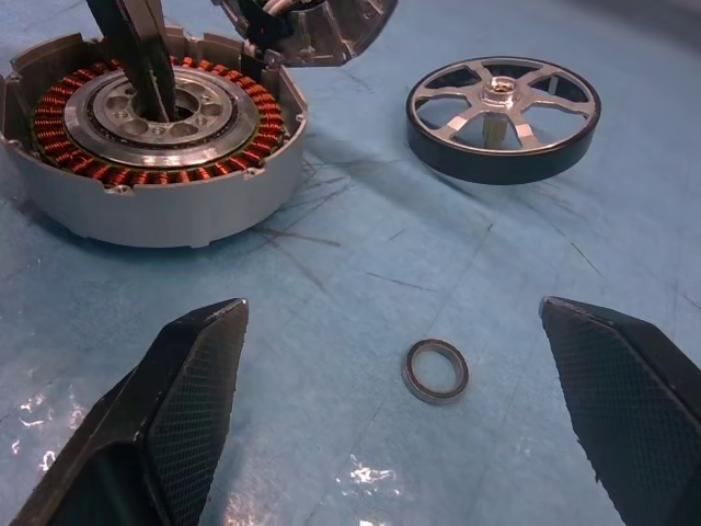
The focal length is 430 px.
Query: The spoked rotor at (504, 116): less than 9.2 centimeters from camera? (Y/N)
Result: N
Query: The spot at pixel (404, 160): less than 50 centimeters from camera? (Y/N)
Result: Y
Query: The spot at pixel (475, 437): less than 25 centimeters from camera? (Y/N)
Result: Y
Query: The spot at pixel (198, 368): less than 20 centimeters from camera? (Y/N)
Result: Y
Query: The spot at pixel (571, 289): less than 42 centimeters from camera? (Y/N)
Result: Y
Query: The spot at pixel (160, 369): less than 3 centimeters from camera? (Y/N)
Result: N
